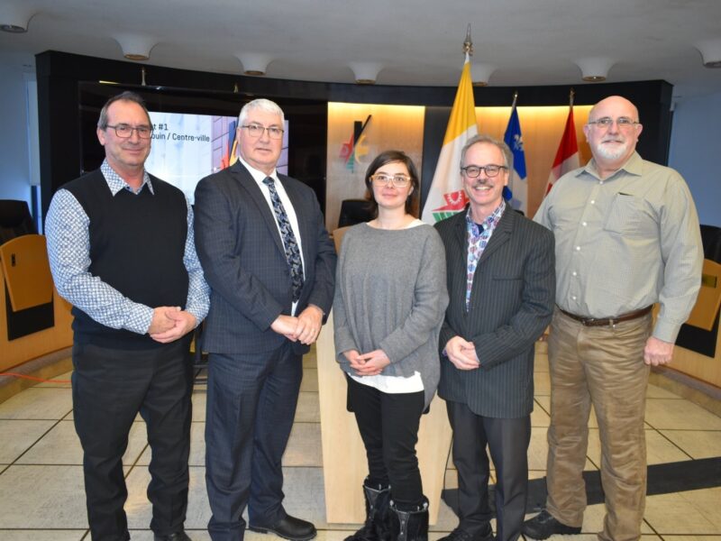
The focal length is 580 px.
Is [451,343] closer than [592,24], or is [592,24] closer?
[451,343]

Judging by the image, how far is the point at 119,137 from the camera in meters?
2.01

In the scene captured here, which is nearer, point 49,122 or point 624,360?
point 624,360

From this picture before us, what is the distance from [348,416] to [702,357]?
10.6ft

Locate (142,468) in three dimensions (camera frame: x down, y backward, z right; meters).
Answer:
(1.05, -3.07, -1.15)

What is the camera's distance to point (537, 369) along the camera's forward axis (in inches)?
200

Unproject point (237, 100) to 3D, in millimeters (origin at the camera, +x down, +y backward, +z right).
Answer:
(-2005, -6848, -1452)

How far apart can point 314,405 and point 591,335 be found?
2.35 m

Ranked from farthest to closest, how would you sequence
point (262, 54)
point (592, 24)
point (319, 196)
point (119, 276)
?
1. point (319, 196)
2. point (262, 54)
3. point (592, 24)
4. point (119, 276)

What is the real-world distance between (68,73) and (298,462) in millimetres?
5870

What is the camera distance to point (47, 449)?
3.26 m

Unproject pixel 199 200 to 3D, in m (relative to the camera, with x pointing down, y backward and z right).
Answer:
(-0.25, -2.12, -0.59)

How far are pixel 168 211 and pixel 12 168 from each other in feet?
26.6

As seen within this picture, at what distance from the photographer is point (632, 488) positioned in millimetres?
2289

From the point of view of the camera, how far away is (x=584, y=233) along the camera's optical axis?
7.45 feet

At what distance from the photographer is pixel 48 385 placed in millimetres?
4258

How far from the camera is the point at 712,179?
934cm

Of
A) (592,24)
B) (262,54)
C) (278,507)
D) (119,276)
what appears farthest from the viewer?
(262,54)

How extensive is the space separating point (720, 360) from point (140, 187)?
4140mm

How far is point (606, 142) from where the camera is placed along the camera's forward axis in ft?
7.32

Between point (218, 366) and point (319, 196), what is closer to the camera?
point (218, 366)

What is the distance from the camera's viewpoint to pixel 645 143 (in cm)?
760

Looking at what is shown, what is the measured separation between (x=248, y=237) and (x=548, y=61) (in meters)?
5.62
